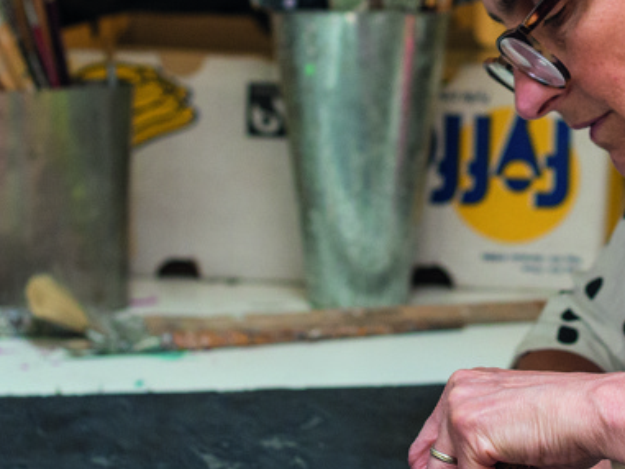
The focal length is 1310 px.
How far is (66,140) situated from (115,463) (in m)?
0.51

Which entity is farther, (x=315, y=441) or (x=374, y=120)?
(x=374, y=120)

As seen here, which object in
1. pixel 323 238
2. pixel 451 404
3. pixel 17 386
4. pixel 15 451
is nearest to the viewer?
pixel 451 404

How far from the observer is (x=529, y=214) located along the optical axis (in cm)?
154

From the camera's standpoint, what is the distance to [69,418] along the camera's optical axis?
3.58 ft

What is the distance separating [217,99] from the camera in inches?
63.6

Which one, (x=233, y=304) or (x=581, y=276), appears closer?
(x=581, y=276)

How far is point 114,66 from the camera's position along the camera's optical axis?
5.18 feet

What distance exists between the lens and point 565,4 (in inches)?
32.3

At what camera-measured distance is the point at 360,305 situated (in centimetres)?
146

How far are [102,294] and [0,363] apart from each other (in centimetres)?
19

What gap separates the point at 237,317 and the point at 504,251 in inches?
13.9

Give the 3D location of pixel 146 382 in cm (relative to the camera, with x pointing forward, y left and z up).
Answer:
(122, 15, -13)

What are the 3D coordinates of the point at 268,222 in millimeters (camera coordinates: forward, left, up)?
(1628, 53, 15)

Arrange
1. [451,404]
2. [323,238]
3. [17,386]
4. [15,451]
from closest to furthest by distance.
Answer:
[451,404] → [15,451] → [17,386] → [323,238]

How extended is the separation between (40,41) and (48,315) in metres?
0.29

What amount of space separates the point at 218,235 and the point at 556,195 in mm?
424

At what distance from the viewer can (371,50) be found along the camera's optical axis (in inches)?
54.4

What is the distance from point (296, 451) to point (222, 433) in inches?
2.9

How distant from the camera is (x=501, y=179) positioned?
60.7 inches

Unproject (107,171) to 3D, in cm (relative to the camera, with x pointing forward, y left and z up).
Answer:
(145, 22, 7)

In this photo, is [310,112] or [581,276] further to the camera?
[310,112]

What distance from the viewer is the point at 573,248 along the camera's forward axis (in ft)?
5.05
